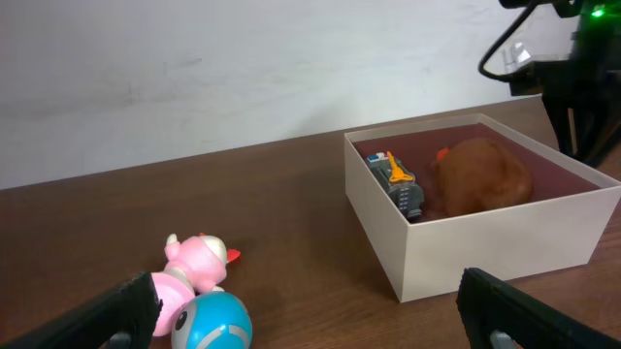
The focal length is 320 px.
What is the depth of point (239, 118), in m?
0.600
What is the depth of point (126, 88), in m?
0.532
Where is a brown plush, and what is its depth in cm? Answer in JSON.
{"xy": [483, 180], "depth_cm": 33.1}
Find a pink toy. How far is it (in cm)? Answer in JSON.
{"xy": [199, 257], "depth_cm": 30.4}
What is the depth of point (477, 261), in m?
0.270
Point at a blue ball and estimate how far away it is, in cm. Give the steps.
Position in the image: (212, 325)
Edge pixels: (177, 320), (249, 320)
Span in the image = 249 - 177 = 72 px
True span ≈ 5.2 cm
Depth = focal length · true span / span in the image = 320 · 5.2 / 72 = 23.1 cm
